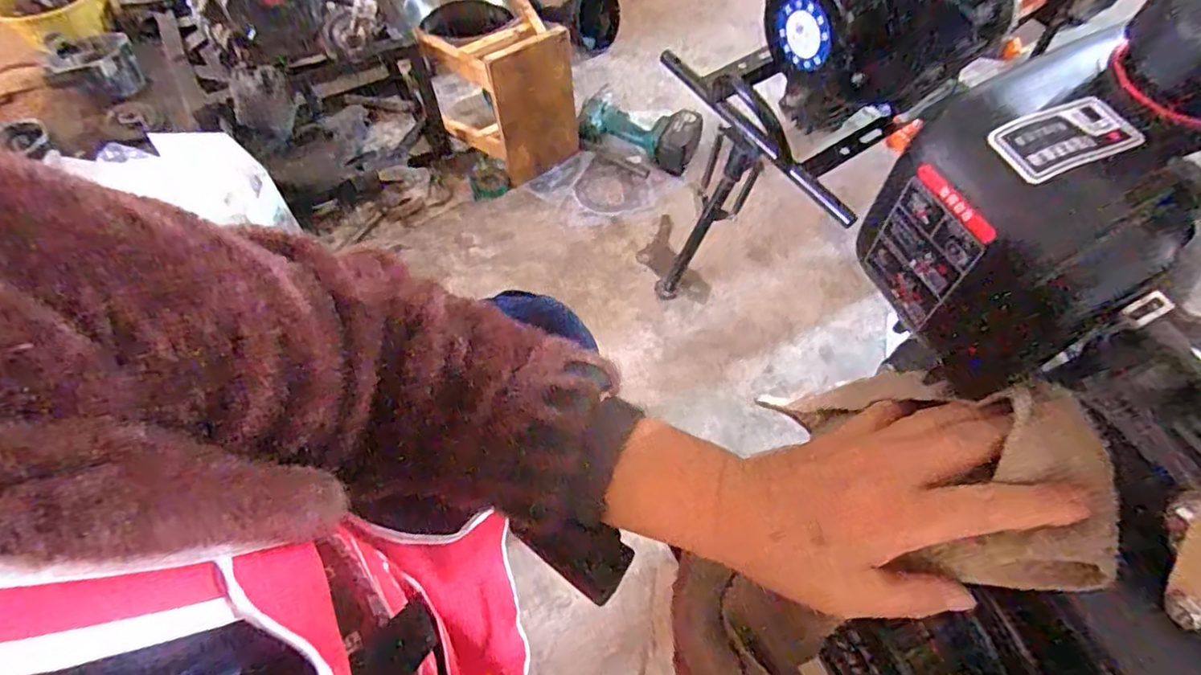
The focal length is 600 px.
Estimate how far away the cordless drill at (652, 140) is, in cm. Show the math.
Edge pixels: (583, 103), (697, 148)
Actual span ≈ 24.8 cm
Span in the image = √((697 − 583)² + (148 − 103)²) = 123 px
Depth = focal length × actual span / span in the image = 600 × 24.8 / 123 = 121.0 cm
